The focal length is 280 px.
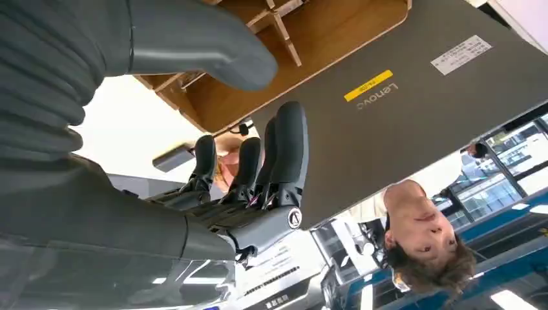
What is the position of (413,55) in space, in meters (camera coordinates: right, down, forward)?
(0.197, -0.144, 0.394)

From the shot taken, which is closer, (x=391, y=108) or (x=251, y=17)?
(x=251, y=17)

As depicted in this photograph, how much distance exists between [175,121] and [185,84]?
0.215m

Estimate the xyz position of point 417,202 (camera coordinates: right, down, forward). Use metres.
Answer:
(0.359, 0.114, 0.701)

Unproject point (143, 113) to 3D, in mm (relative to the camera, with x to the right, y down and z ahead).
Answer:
(-183, -61, 388)

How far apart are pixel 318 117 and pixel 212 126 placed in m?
0.216

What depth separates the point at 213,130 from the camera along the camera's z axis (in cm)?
24.3

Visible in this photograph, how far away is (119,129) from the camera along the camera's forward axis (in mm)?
392

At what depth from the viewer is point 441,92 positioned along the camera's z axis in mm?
359

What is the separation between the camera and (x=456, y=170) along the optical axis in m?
0.834

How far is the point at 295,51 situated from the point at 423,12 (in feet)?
1.024

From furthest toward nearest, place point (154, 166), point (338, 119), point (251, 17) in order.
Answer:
1. point (154, 166)
2. point (338, 119)
3. point (251, 17)

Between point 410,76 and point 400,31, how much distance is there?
0.082m

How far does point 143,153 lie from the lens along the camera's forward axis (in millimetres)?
492

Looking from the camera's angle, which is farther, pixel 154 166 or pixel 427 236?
pixel 427 236

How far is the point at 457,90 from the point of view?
0.351 meters

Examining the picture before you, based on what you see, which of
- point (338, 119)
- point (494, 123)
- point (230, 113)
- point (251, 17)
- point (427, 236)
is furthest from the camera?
point (427, 236)

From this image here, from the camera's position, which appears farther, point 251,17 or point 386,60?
point 386,60

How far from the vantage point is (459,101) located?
346 mm

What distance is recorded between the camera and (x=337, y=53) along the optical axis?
0.226 metres

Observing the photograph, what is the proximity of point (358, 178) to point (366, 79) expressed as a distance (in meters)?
0.153

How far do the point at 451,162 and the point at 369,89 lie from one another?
0.579 m

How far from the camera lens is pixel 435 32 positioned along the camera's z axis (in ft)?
1.288
